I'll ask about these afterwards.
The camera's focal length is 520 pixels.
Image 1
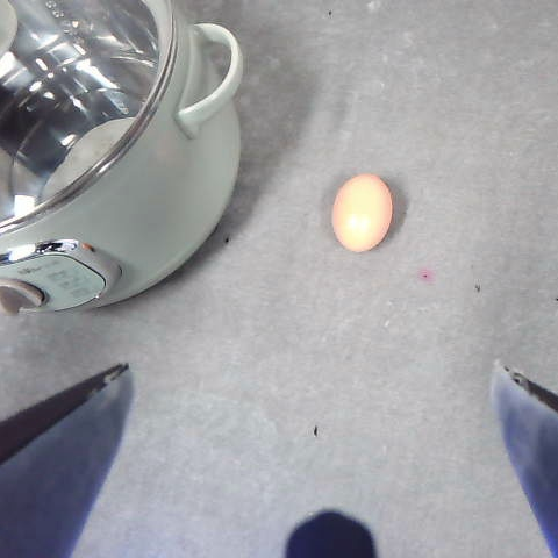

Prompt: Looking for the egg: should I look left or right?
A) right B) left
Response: A) right

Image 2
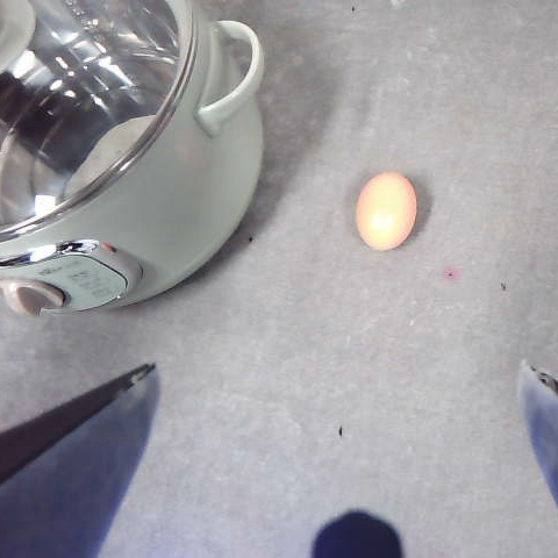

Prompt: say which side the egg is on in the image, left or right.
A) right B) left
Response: A) right

